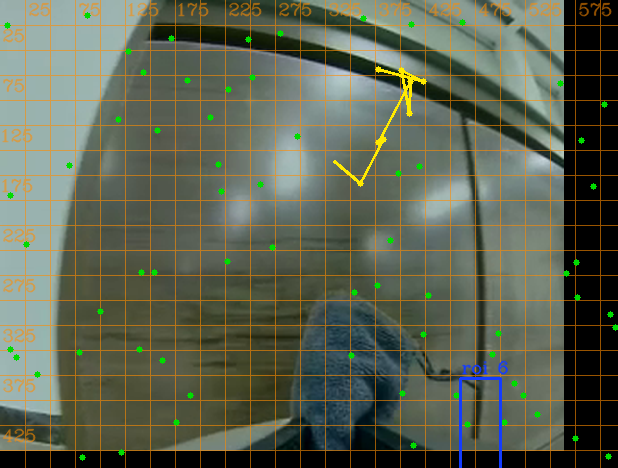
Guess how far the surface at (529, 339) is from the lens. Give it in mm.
230 millimetres
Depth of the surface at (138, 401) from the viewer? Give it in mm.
157 millimetres
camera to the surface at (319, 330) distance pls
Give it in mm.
105 millimetres
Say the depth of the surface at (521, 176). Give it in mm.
297 millimetres
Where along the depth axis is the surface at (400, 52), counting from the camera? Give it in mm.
301 millimetres
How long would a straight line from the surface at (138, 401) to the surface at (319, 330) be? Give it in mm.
152 millimetres
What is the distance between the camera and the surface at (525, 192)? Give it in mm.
290 millimetres
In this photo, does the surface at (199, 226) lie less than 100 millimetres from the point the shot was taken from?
Nope
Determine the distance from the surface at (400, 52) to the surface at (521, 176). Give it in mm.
233 millimetres
